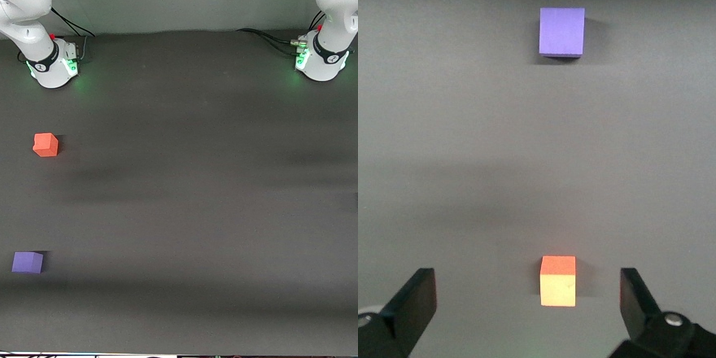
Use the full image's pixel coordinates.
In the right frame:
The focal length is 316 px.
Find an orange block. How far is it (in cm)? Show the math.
Pixel: (556, 281)
Endpoints: (558, 255), (558, 306)
Apparent size = 306 − 255 = 51 px
Actual size ≈ 8.6 cm
Distance from the camera = focal length × actual size / apparent size = 316 × 8.6 / 51 = 53.3 cm
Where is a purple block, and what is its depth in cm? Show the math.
Pixel: (562, 31)
Endpoints: (539, 32), (584, 32)
Apparent size = 584 − 539 = 45 px
Actual size ≈ 6.2 cm
Distance from the camera = focal length × actual size / apparent size = 316 × 6.2 / 45 = 43.5 cm
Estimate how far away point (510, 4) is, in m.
0.484
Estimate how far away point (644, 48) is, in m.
0.484
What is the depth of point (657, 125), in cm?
51.2
